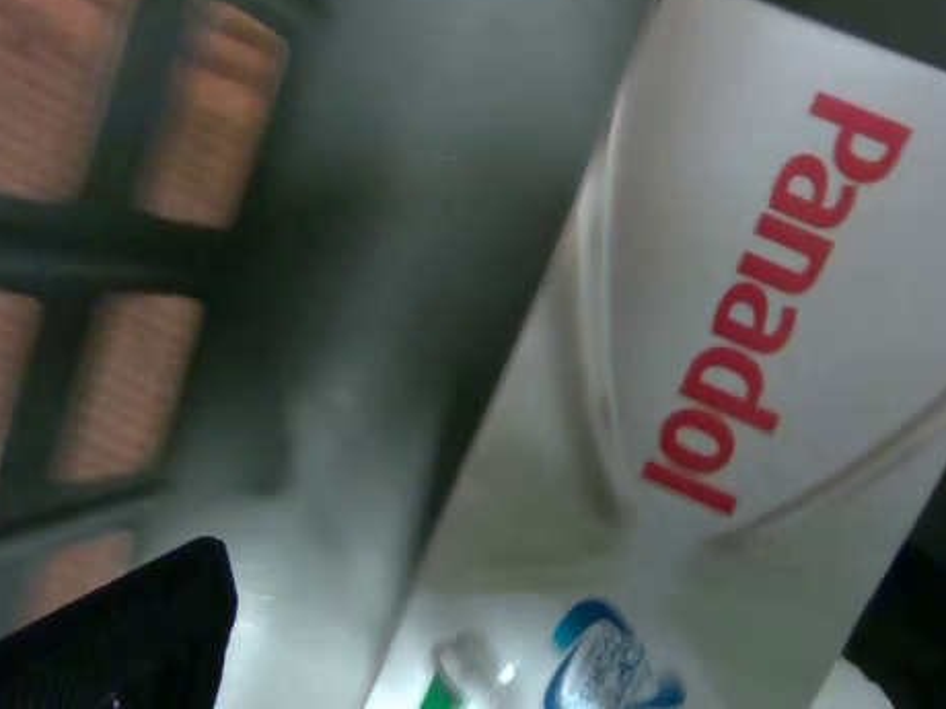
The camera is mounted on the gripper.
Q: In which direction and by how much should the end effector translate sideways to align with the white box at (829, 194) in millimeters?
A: 31 mm right.
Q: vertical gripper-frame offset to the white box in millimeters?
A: A correction of 55 mm up.
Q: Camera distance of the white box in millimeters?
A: The depth is 71 mm.
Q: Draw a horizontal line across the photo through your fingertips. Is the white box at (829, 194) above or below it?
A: The white box at (829, 194) appears above the fingertips in the photo.
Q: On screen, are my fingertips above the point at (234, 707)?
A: Yes.
